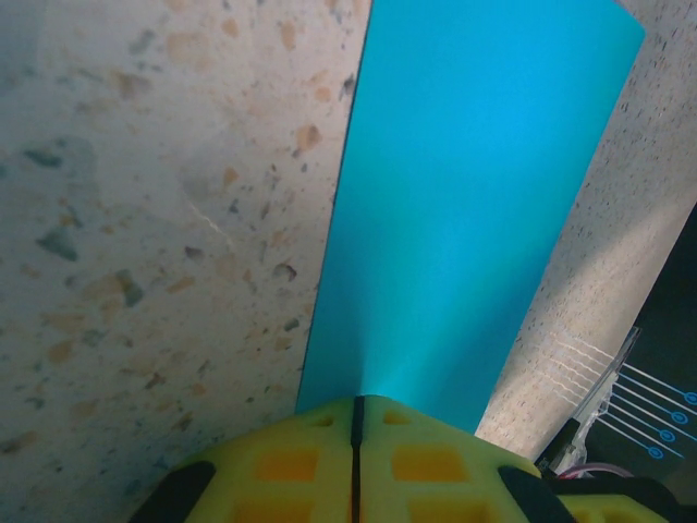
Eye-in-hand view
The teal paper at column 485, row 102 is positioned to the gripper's right.
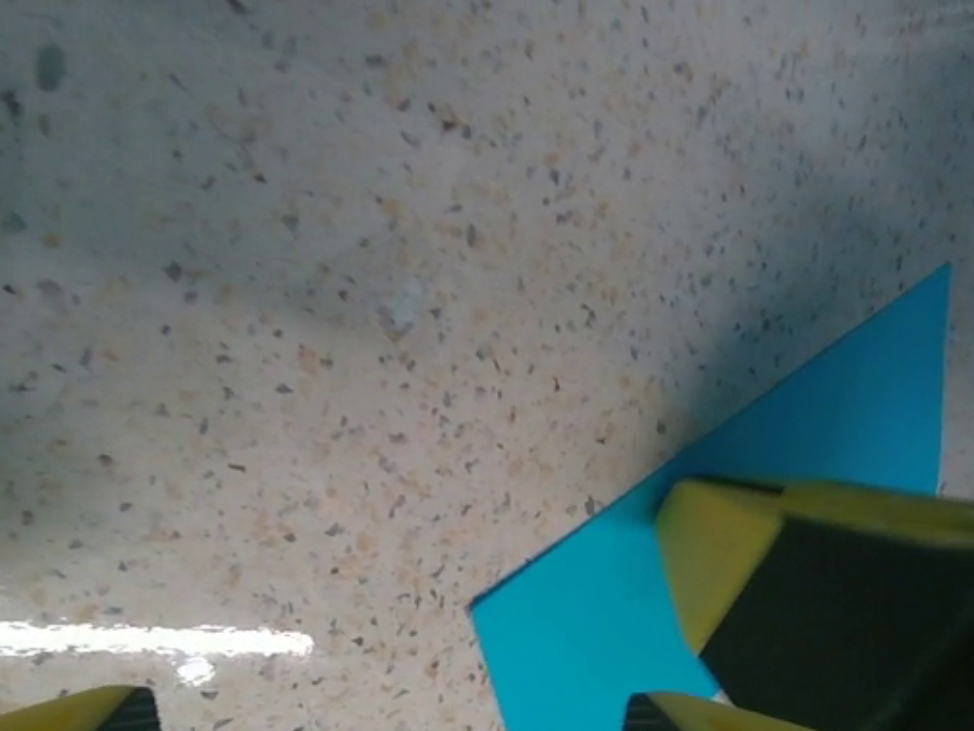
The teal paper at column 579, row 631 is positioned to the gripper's right.
